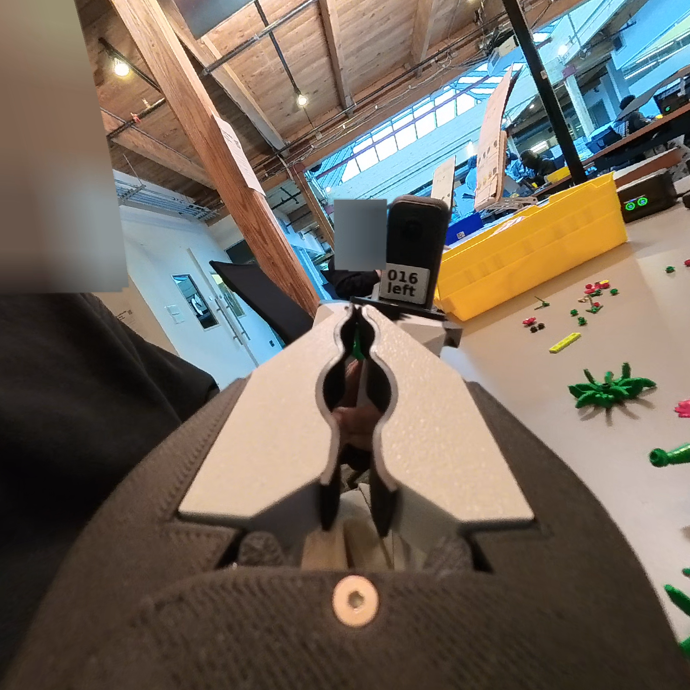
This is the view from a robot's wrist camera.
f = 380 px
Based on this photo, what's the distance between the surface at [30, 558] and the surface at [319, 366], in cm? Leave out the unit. 21.5
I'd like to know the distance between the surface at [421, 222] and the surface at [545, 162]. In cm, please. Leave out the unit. 520.1
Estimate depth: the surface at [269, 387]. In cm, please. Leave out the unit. 9.3
